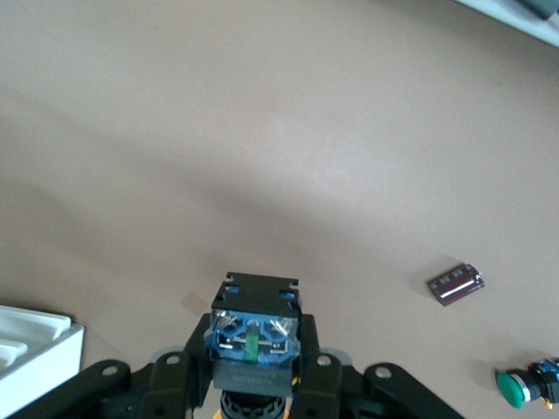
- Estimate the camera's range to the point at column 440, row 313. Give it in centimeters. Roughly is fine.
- 41 cm.
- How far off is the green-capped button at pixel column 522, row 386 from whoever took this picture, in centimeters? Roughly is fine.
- 39 cm.
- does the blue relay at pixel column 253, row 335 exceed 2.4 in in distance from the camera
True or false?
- True.
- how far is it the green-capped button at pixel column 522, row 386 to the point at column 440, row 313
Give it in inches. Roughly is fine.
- 5 in.
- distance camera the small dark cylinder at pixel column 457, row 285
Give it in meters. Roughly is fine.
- 0.38 m.
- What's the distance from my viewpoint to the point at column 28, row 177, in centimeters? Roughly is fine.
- 43 cm.
